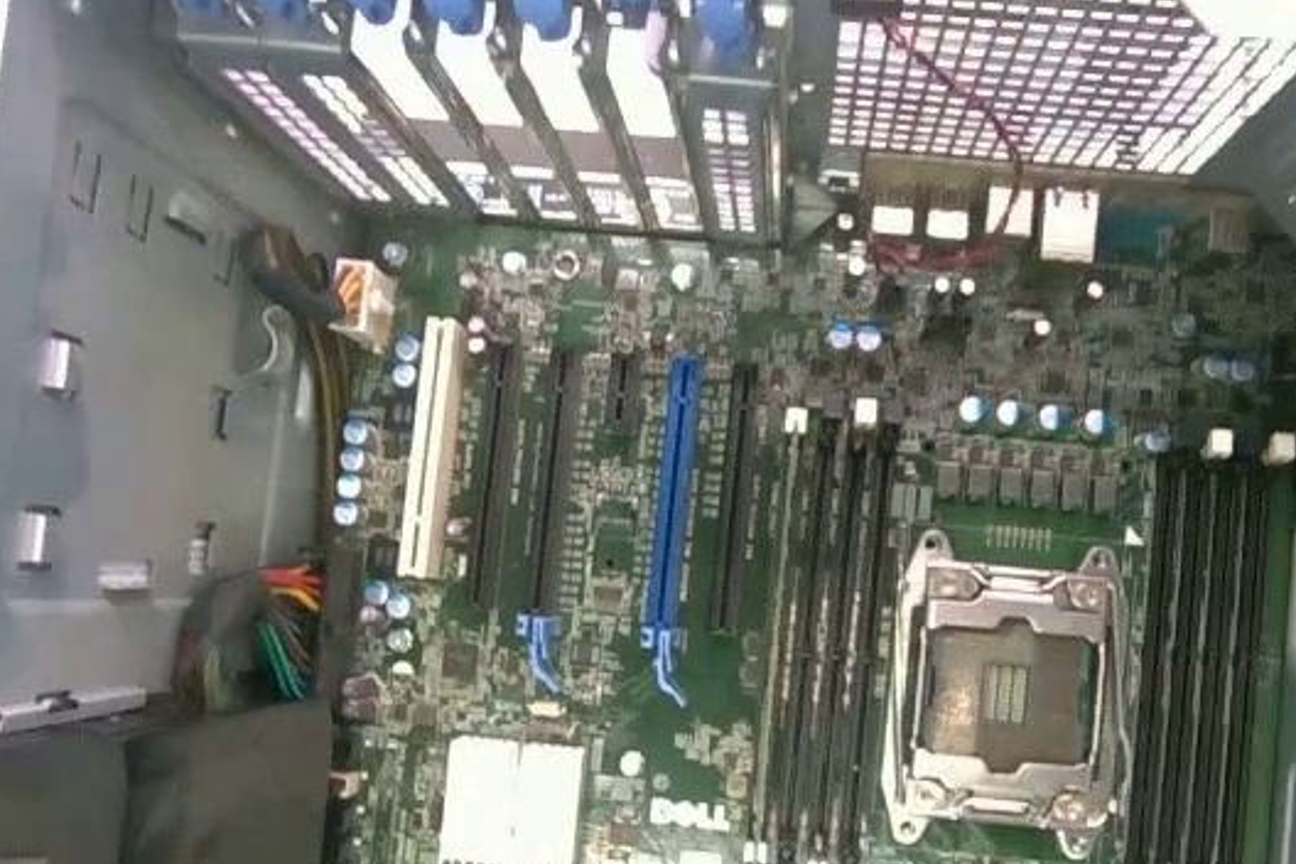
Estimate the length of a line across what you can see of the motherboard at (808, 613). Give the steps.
Real span ~ 30.6 cm
Edge pixels: (358, 611), (1281, 616)
Span in the image = sqrt((1281 - 358)**2 + (616 - 611)**2) = 923 px
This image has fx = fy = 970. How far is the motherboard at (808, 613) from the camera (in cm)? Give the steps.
Distance = focal length * real span / span in the image = 970 * 30.6 / 923 = 32.2 cm
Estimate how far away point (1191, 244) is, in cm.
32.1
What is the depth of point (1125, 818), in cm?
31.7
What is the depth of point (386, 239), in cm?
33.4
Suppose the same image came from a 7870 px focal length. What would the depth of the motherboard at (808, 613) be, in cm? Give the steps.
Distance = focal length * real span / span in the image = 7870 * 30.6 / 923 = 260.9 cm
